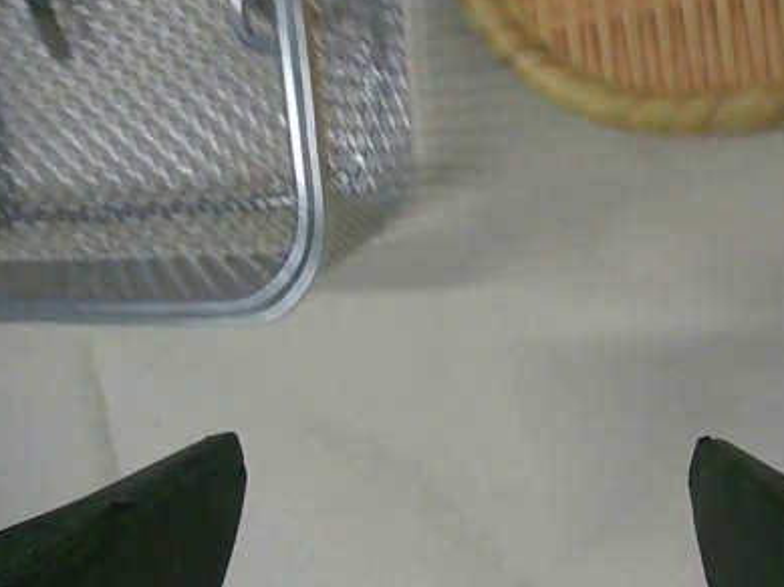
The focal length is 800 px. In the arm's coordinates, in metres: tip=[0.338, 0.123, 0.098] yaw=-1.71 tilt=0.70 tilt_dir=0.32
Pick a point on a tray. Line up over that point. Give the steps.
Tray: pixel (662, 5)
Going straight down, the gripper lands at: (578, 354)
Error right in the picture ≈ 0.021 m
Error up in the picture ≈ 0.089 m
Picture right, in the arm's axes = (cos(yaw), sin(yaw)) = (cos(-1.71), sin(-1.71)) = (-0.139, -0.990)
Picture up, in the arm's axes = (-sin(yaw), cos(yaw)) = (0.990, -0.139)
Move = error right · picture right + error up · picture up = 0.021 · (-0.139, -0.990) + 0.089 · (0.990, -0.139) = (0.085, -0.033) m
Target = tip + move = (0.338, 0.123) + (0.085, -0.033) = (0.423, 0.090) m
Length of the move = √(0.085² + (-0.033)²) = 0.091 m
Lined up before the move (within 0.02 m)? 0.091 ≥ 0.02, so no
